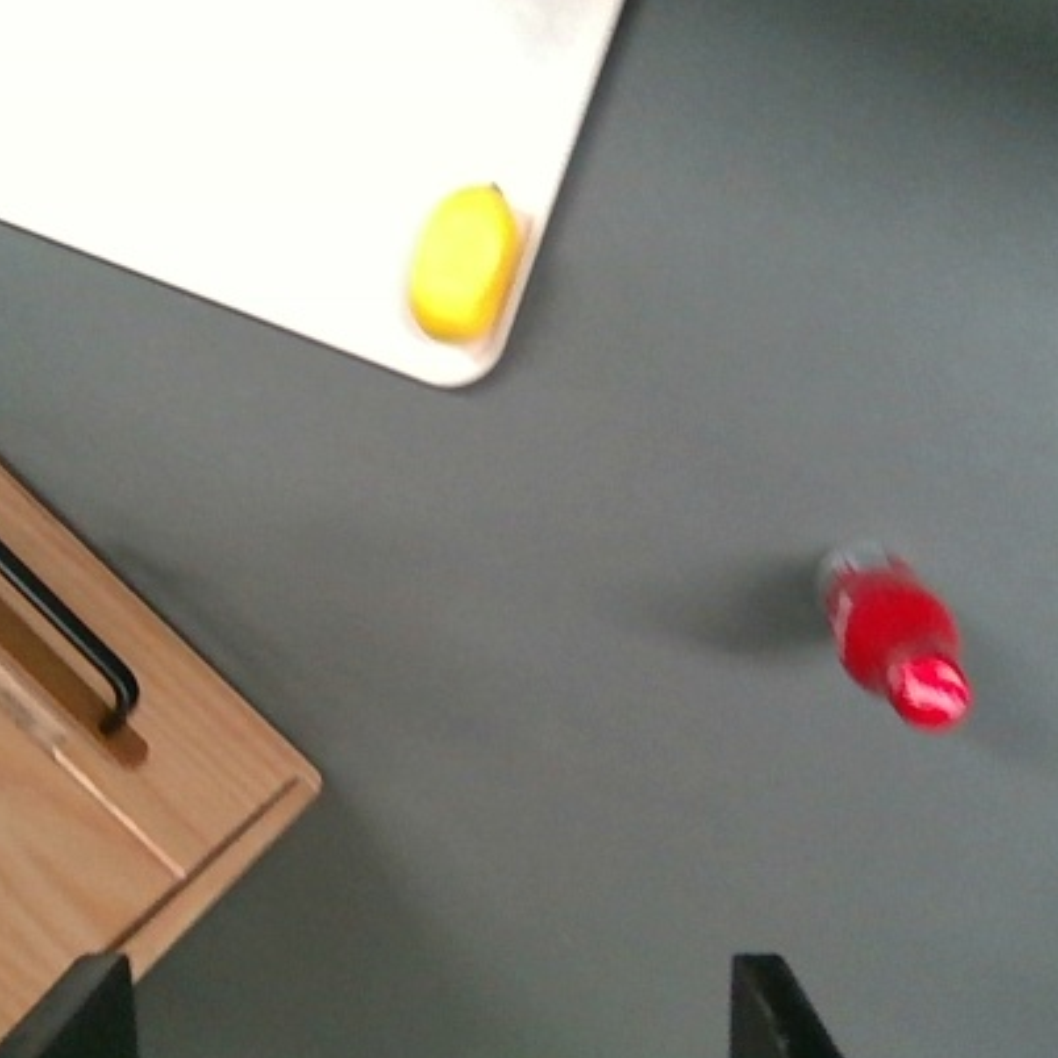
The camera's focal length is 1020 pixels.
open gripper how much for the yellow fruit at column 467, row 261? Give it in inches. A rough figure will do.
It's about 2 inches across.
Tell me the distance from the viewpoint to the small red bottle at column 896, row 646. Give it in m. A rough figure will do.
0.41 metres or so.
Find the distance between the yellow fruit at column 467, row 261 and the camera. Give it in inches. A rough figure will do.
About 20 inches.
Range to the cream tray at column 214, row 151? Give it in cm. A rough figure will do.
Roughly 57 centimetres.
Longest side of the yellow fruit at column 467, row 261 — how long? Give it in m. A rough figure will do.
Around 0.08 metres long.
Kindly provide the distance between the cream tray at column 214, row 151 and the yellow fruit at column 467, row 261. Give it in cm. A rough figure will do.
Estimated: 17 centimetres.
